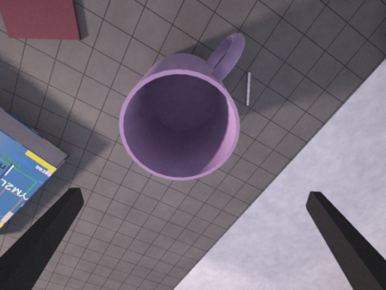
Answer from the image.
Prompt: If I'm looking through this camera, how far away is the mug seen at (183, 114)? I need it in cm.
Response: ~26.9 cm

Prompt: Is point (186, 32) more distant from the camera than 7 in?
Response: Yes

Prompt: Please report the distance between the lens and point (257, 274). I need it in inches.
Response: ~67.3 in

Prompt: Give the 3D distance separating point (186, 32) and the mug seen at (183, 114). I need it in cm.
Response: ~8.8 cm

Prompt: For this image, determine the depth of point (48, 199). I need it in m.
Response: ~0.331 m

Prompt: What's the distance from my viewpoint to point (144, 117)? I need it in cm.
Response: ~23.6 cm

